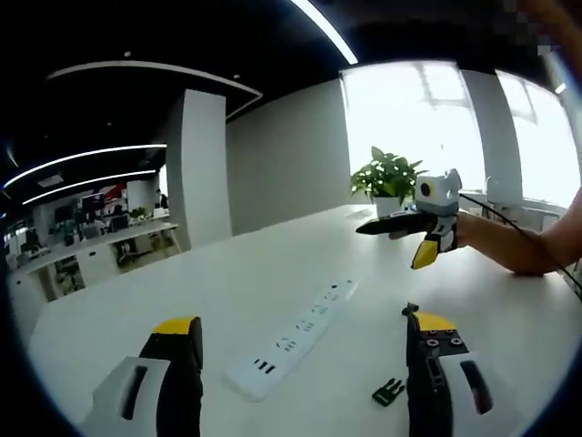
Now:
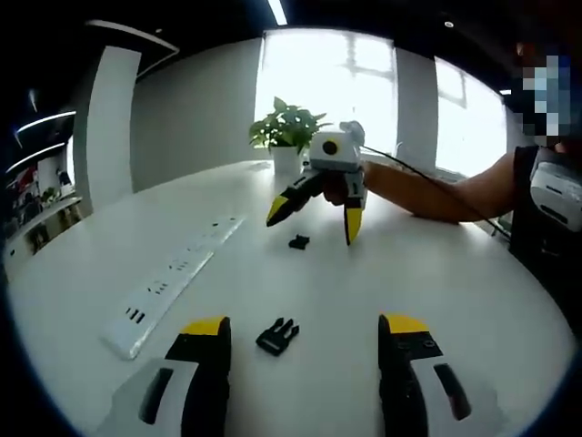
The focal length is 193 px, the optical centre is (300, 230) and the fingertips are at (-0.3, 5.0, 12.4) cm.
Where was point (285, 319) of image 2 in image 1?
[396, 380]
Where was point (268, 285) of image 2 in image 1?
[384, 350]
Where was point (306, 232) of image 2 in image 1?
[415, 300]
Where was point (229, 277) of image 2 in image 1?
[351, 341]
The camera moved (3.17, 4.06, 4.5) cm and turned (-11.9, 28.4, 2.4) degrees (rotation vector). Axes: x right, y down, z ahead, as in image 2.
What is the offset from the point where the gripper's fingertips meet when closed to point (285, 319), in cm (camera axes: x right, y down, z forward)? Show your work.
In image 1: (396, 380)
Lens distortion: too large to triangulate
Depth ≈ 14.4 cm
Right of the camera ≈ -1.2 cm
Down from the camera ≈ 7.2 cm
Offset = (right, down, depth) - fingertips = (-1.2, 7.2, 14.4) - (-0.3, 5.0, 12.4) = (-0.9, 2.2, 2.0) cm
Between the fingers? no
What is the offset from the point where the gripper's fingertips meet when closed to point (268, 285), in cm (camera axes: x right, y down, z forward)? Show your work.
In image 1: (384, 350)
Lens distortion: too large to triangulate
Depth ≈ 18.1 cm
Right of the camera ≈ -3.0 cm
Down from the camera ≈ 5.4 cm
Offset = (right, down, depth) - fingertips = (-3.0, 5.4, 18.1) - (-0.3, 5.0, 12.4) = (-2.7, 0.4, 5.7) cm
Between the fingers? no
